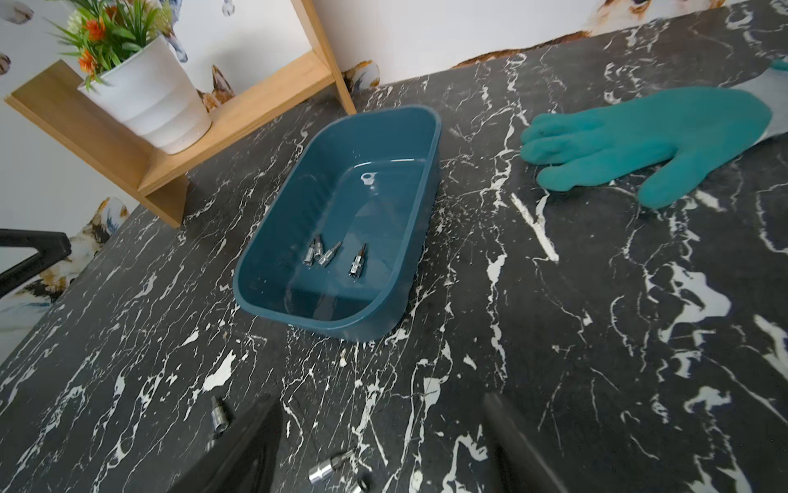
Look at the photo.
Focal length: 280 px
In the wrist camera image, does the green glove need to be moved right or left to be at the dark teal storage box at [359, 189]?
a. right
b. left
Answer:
b
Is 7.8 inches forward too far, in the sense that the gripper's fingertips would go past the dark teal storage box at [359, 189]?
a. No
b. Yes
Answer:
a
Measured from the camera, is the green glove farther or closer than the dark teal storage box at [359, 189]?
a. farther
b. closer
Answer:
b
